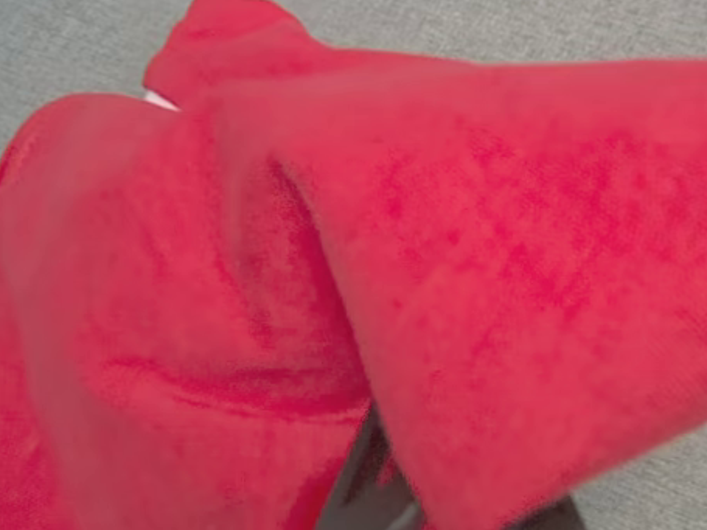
Please compare the spot at pixel [636, 16] and the spot at pixel [179, 274] and say which is nearer to the camera. spot at pixel [179, 274]
Along the viewing direction, how far away is the spot at pixel [611, 33]? In cm, please. Number only. 23.2
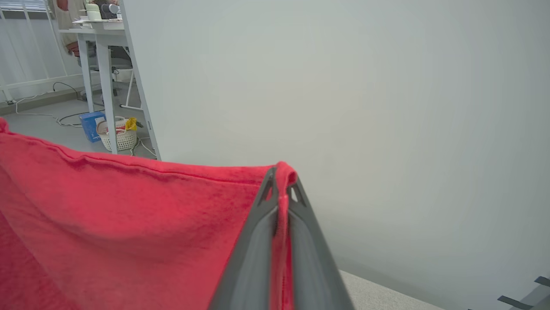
Please compare the spot at pixel [343, 142] and the spot at pixel [199, 135] and say which is nearer to the camera. spot at pixel [343, 142]
Along the viewing direction, how far away is the spot at pixel [157, 30]? In cm, please. Number only. 59.8
